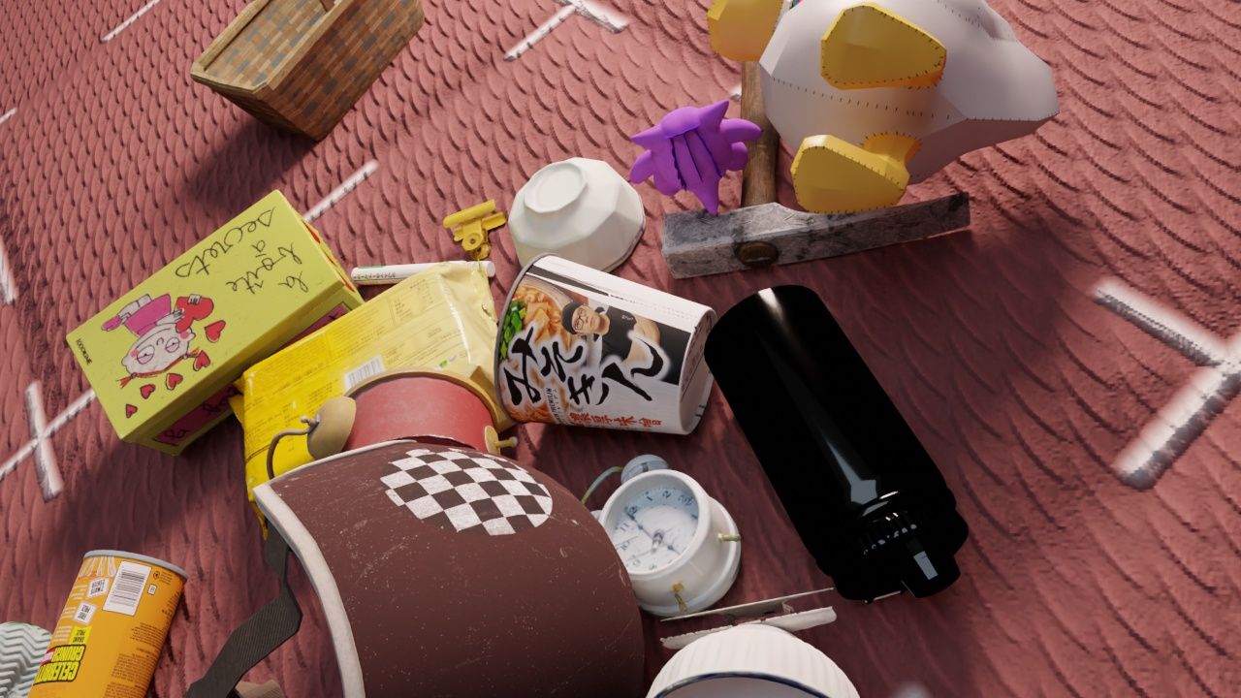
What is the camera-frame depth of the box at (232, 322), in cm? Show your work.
Opposite edges: (103, 410), (330, 248)
Actual size across the line of sight: about 24.3 cm
Apparent size = sqrt((330 - 103)^2 + (410 - 248)^2) = 279 px
Focal length: about 890 px
Distance = focal length * actual size / apparent size = 890 * 24.3 / 279 = 77.5 cm
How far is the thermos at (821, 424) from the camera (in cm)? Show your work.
Opposite edges: (736, 303), (932, 595)
Actual size across the line of sight: about 20.8 cm
Apparent size = sqrt((932 - 736)^2 + (595 - 303)^2) = 352 px
Distance = focal length * actual size / apparent size = 890 * 20.8 / 352 = 52.6 cm
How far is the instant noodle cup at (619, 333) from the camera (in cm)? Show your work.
Opposite edges: (499, 322), (715, 321)
Actual size across the line of sight: about 14.9 cm
Apparent size = sqrt((715 - 499)^2 + (322 - 321)^2) = 216 px
Distance = focal length * actual size / apparent size = 890 * 14.9 / 216 = 61.4 cm
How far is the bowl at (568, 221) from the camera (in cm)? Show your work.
Opposite edges: (507, 218), (645, 218)
Actual size across the line of sight: about 11.4 cm
Apparent size = 645 - 507 = 138 px
Distance = focal length * actual size / apparent size = 890 * 11.4 / 138 = 73.5 cm
